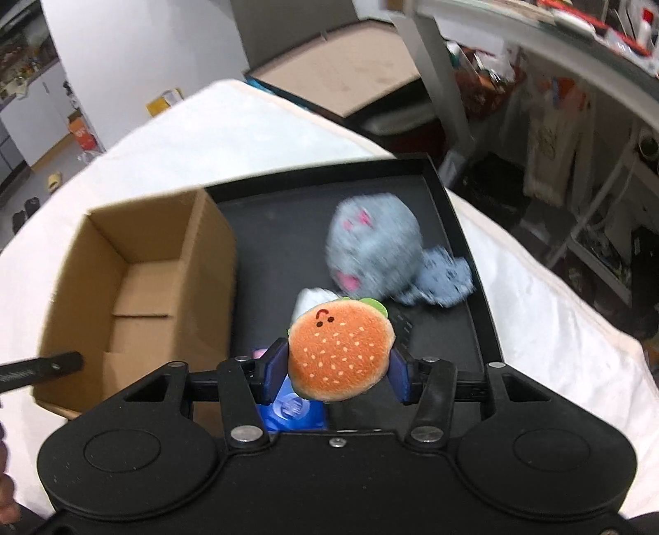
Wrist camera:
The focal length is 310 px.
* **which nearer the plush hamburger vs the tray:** plush hamburger
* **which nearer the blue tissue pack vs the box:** blue tissue pack
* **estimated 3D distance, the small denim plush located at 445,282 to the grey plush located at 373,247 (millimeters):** 72
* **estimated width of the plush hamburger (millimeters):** 41
